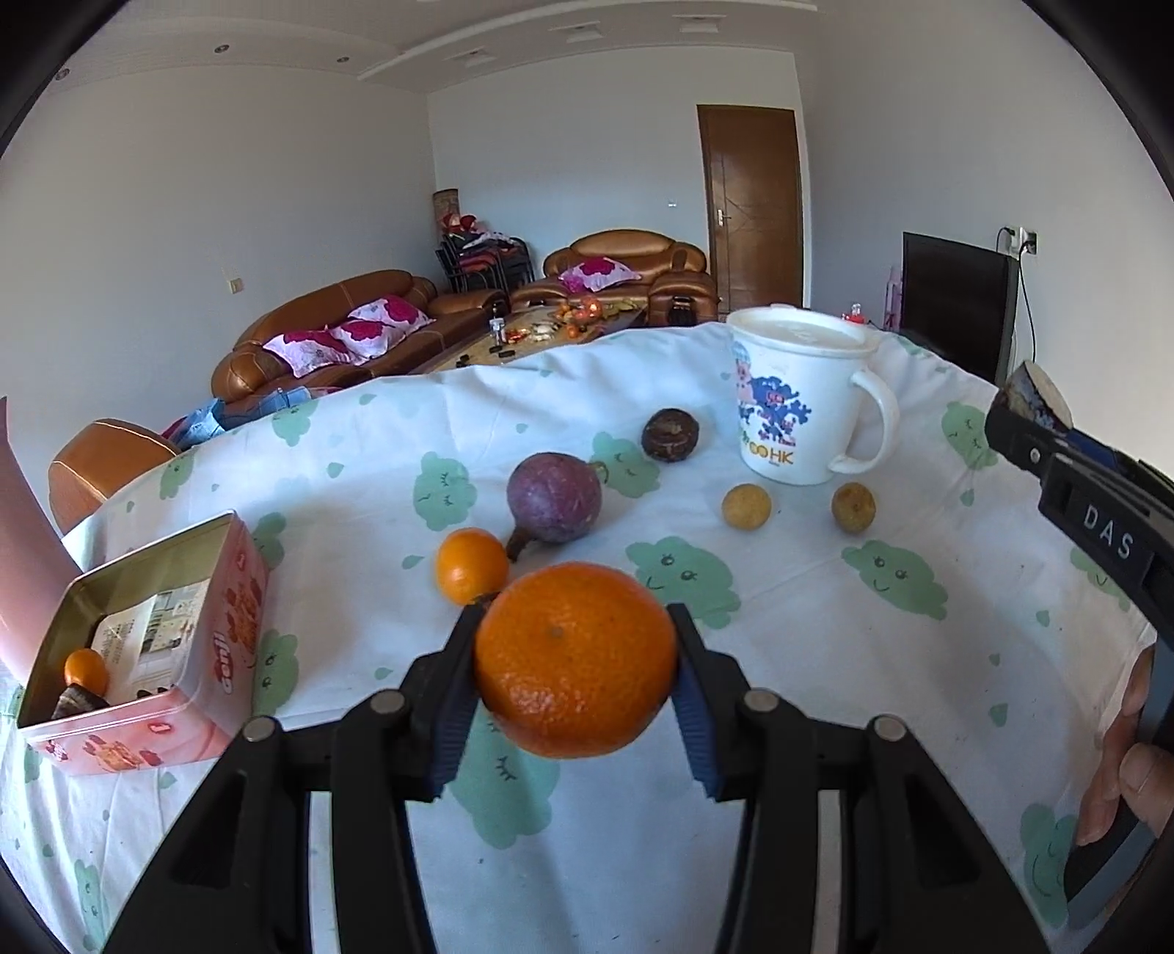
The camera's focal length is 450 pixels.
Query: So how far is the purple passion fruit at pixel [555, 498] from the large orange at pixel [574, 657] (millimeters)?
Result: 133 mm
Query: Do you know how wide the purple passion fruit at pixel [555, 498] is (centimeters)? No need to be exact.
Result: 5 cm
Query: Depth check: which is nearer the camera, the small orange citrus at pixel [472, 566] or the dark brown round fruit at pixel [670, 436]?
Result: the small orange citrus
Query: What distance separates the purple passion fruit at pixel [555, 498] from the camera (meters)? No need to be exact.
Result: 0.22 m
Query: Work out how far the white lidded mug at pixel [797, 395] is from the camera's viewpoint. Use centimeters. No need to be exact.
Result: 23 cm
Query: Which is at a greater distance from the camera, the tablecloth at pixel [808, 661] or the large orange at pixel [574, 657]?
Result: the tablecloth
